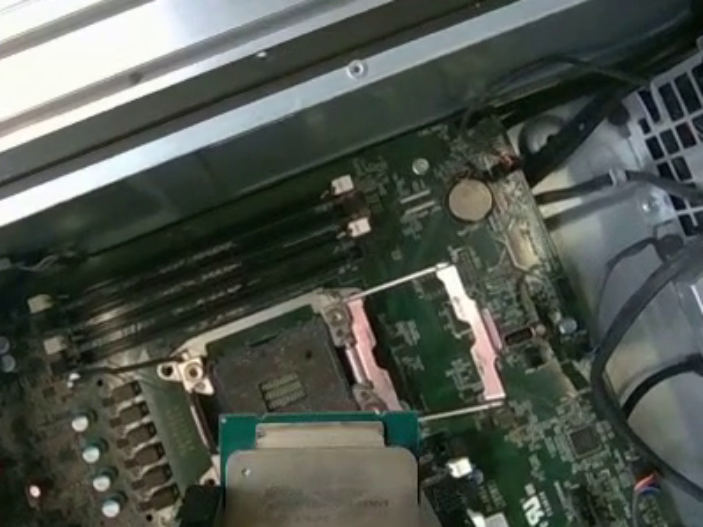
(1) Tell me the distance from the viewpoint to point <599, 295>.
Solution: About 35.3cm.
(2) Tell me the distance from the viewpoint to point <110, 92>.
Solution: About 35.1cm.
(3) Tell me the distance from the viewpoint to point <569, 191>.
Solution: About 35.5cm.
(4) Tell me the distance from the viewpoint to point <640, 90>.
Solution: About 33.8cm.
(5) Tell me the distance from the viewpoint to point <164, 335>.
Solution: About 32.1cm.
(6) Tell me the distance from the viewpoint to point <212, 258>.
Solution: About 32.4cm.
